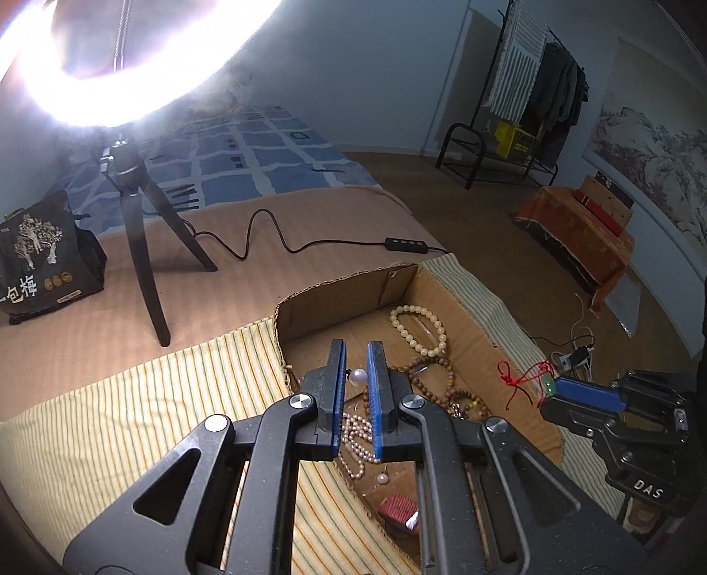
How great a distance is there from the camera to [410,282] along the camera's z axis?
0.987 ft

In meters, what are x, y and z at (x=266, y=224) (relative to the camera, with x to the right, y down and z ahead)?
(-0.134, -0.084, 0.397)

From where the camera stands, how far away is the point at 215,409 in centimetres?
19.6

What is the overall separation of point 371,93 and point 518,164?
4.224ft

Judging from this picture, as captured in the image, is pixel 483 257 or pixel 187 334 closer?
pixel 187 334

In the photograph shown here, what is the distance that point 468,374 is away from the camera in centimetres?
25.6

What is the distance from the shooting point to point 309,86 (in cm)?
122.1

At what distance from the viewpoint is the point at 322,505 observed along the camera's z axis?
158 millimetres

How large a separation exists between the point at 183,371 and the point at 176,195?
39.2 centimetres

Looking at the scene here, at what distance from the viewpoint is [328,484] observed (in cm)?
17.2

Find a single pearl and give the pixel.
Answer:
[358, 377]

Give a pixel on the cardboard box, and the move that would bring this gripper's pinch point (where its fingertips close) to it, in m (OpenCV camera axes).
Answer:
[335,291], offset (-0.017, -0.023, 0.121)

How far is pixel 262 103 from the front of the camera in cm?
117.4

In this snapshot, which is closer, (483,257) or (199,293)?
(199,293)

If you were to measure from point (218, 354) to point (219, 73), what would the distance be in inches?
35.14

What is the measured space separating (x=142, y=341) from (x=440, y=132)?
7.206 feet

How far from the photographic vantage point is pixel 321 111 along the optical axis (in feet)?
4.508

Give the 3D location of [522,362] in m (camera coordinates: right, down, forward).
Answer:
(0.220, 0.109, 0.293)

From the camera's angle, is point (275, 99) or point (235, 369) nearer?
point (235, 369)
